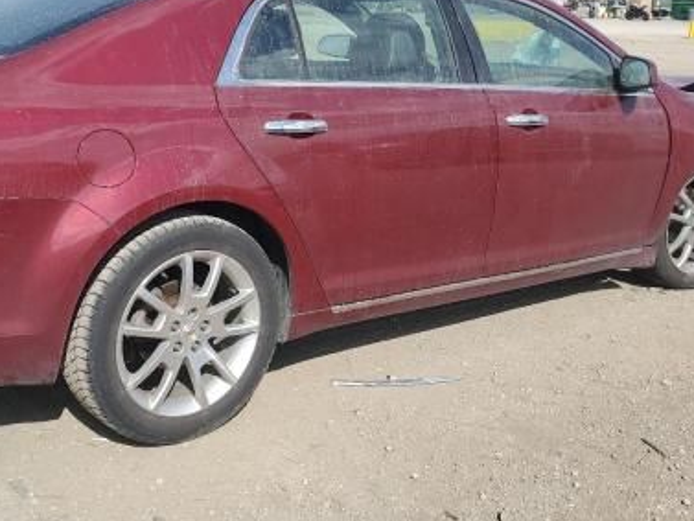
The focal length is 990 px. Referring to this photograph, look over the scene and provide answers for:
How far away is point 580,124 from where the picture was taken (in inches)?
174

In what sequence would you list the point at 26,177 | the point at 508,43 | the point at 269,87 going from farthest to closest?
the point at 508,43, the point at 269,87, the point at 26,177

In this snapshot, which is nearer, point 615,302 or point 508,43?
point 508,43

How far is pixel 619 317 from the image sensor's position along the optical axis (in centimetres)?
501

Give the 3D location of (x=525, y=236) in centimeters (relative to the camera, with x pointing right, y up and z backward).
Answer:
(76, 11, -435)

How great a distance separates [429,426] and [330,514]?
2.42 feet

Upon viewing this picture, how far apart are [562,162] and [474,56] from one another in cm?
64

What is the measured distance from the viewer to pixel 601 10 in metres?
55.6

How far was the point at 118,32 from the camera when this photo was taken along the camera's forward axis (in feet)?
10.3

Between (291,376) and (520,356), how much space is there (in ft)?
3.43

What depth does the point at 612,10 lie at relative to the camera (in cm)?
5562

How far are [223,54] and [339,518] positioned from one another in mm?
1565

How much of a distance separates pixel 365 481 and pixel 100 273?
1094 millimetres

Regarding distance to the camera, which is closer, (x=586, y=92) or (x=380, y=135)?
(x=380, y=135)

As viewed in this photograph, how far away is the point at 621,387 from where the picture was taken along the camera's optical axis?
418 cm

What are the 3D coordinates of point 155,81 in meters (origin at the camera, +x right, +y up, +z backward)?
(-0.62, 0.58, -3.15)

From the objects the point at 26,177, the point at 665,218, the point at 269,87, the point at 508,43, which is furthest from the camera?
the point at 665,218

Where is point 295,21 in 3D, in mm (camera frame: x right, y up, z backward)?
(-187, 871, -3561)

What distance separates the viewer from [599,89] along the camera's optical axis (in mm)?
4600

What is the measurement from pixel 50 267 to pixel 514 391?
199 centimetres

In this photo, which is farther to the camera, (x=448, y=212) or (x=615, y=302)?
(x=615, y=302)

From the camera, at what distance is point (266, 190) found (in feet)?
11.1

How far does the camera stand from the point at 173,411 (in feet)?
11.0
